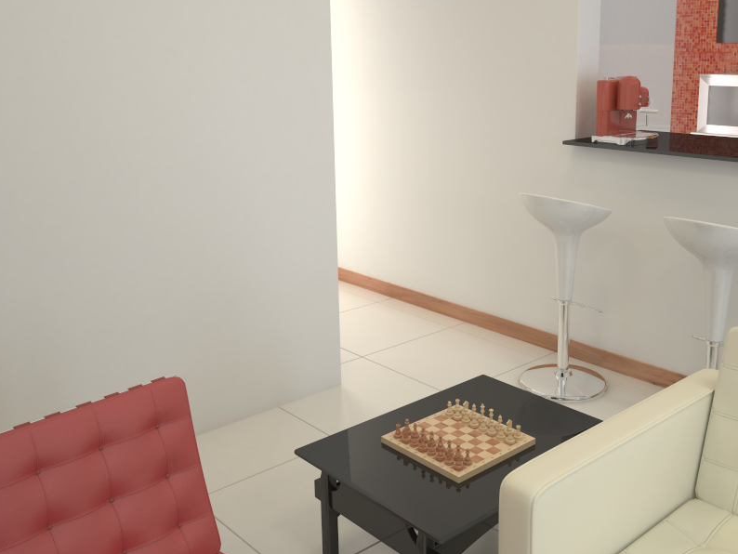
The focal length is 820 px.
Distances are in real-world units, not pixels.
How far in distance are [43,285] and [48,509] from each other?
52.7 inches

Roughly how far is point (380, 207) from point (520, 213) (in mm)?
1247

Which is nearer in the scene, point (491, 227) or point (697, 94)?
point (491, 227)

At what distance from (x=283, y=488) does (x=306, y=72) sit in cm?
183

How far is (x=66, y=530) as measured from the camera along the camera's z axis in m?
2.12

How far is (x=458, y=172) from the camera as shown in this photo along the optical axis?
16.3ft

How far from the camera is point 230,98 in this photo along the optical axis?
355 centimetres

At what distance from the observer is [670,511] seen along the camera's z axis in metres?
2.29

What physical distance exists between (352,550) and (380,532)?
1.45 ft

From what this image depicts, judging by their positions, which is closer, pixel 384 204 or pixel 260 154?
pixel 260 154

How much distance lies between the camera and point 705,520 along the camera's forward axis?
224 centimetres

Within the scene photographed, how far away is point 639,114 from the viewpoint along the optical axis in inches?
193

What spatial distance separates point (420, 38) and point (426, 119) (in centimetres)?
50

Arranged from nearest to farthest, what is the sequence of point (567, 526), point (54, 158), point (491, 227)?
point (567, 526)
point (54, 158)
point (491, 227)

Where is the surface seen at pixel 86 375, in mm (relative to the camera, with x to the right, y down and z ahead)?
(-1131, 393, 3415)

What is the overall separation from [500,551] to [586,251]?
2.65 metres

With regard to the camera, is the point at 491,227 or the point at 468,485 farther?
the point at 491,227

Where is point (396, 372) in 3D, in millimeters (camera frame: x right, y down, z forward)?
(148, 504, 4438)

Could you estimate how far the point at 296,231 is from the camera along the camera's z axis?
3.93m

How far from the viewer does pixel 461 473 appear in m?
2.54

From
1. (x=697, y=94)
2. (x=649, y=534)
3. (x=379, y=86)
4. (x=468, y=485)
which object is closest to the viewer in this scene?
(x=649, y=534)

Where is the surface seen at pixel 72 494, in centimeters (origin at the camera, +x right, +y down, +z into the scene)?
(-73, 53, 213)

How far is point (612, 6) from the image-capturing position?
4521 mm
